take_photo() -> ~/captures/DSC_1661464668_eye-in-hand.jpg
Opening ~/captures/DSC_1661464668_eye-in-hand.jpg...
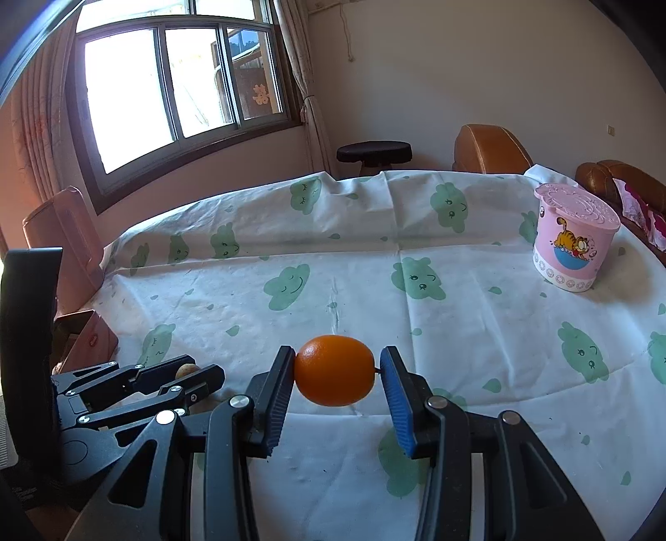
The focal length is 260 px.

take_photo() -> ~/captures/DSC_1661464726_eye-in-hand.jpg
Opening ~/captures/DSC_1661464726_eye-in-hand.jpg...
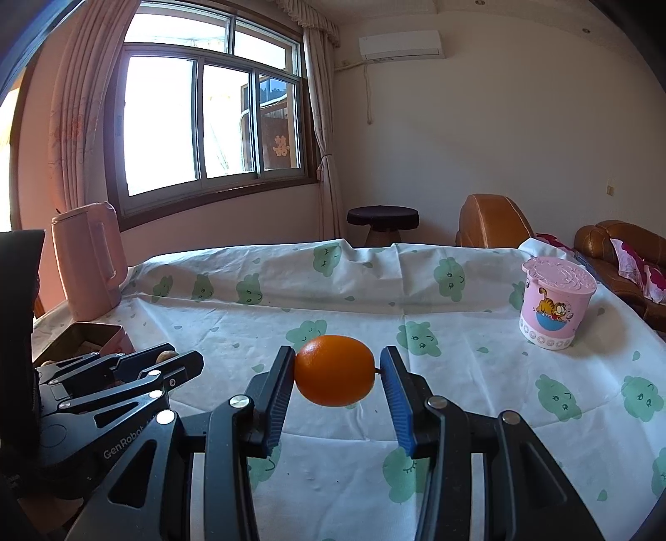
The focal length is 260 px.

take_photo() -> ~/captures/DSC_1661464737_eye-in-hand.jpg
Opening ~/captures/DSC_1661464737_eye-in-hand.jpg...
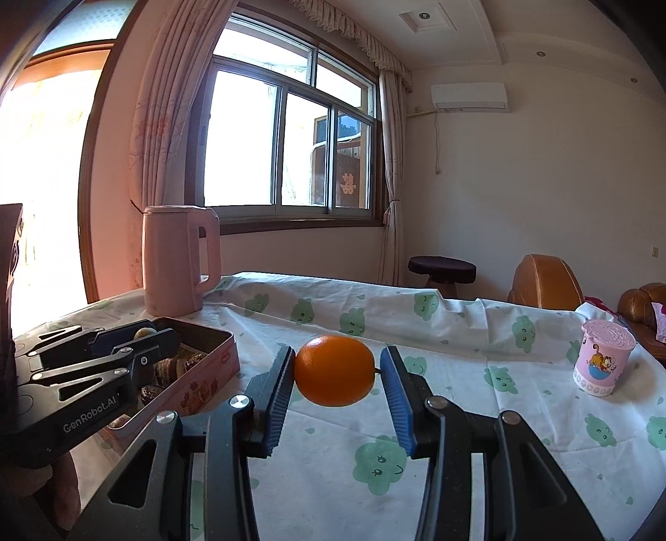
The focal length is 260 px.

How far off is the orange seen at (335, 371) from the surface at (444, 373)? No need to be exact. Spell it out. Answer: Twenty-five centimetres.
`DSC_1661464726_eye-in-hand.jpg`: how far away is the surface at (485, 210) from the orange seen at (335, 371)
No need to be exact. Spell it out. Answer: One hundred thirty-one centimetres.
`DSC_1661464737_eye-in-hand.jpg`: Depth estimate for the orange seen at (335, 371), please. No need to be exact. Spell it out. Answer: Eleven centimetres.
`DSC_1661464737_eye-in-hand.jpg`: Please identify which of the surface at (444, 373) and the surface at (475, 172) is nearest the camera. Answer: The surface at (444, 373).
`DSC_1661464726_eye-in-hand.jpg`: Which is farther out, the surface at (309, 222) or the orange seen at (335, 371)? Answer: The surface at (309, 222).
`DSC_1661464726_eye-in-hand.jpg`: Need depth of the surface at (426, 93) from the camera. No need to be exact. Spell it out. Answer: One hundred seventy-six centimetres.
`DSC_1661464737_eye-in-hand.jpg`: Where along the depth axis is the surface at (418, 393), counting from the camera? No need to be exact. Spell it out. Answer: Eight centimetres.
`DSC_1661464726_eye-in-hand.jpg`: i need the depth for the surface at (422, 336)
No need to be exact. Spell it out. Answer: Twenty-seven centimetres.
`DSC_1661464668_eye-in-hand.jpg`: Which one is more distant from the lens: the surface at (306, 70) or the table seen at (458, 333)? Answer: The surface at (306, 70).
